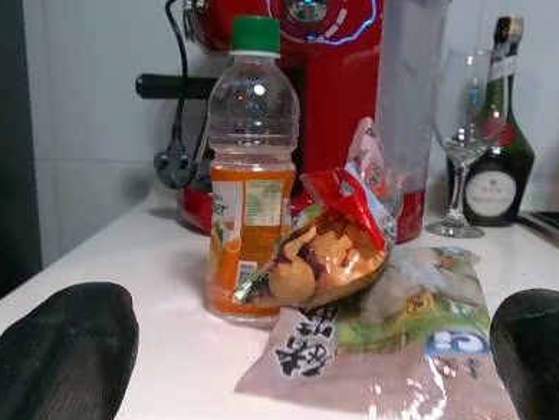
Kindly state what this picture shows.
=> The picture shows a bottled drink and food packages on a white counter in front of a red machine, with a glass and a dark bottle nearby.
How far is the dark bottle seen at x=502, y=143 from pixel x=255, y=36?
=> 44.6 cm.
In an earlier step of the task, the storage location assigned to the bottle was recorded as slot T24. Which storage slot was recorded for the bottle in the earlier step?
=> The recorded storage slot was T24.
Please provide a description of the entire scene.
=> A plastic bottle with a green cap and an orange label stands on a white surface beside packaged food, with a red appliance behind them. A stemmed glass and a dark bottle stand on the right in front of a pale wall. Two dark gripper fingers are visible at the lower left and lower right edges.
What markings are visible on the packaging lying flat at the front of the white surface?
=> The packaging bears large black characters and a blue-and-white logo.
